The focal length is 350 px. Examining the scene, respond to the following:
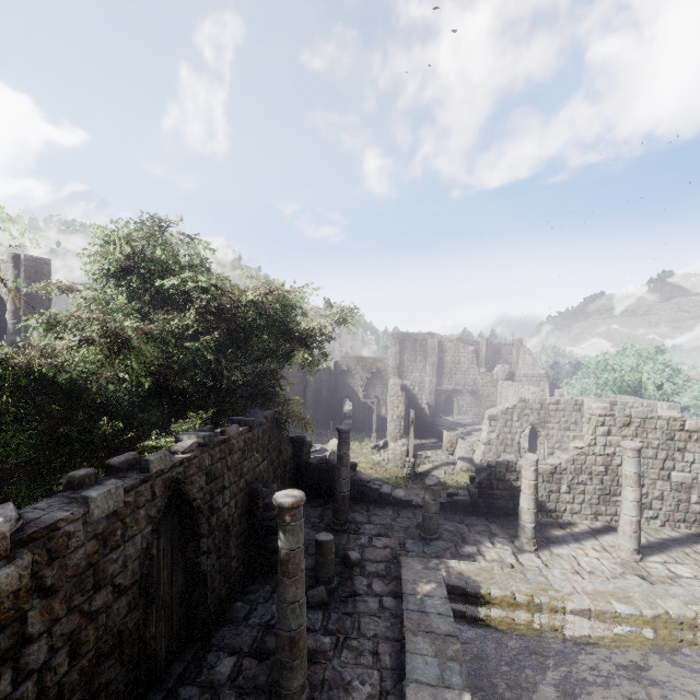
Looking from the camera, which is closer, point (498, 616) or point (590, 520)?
point (498, 616)

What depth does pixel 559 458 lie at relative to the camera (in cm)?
1526

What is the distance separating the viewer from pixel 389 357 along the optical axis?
47.2 m

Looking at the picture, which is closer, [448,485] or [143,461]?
[143,461]

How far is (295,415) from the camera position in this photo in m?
14.1

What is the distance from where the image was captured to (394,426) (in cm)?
3189

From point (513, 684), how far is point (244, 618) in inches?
254

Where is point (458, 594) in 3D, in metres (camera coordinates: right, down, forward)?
(3.12, 7.02, 10.05)

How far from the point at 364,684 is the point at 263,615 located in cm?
323

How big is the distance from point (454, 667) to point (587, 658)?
12.9 feet

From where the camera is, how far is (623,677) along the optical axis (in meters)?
8.01

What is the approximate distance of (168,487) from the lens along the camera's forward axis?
22.7ft

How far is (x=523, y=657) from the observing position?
8.41 m

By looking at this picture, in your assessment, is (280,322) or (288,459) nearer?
(280,322)

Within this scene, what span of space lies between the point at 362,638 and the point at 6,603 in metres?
7.30

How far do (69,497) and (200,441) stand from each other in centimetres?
310

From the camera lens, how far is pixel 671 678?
314 inches

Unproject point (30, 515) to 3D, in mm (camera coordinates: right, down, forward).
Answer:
(-4249, 2201, 4648)

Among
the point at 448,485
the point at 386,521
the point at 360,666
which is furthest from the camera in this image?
the point at 448,485

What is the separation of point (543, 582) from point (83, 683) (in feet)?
36.7

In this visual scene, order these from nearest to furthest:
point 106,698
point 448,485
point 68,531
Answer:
1. point 68,531
2. point 106,698
3. point 448,485

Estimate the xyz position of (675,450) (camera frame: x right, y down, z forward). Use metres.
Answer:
(13.47, 4.14, 14.49)

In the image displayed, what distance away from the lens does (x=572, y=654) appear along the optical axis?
861 centimetres
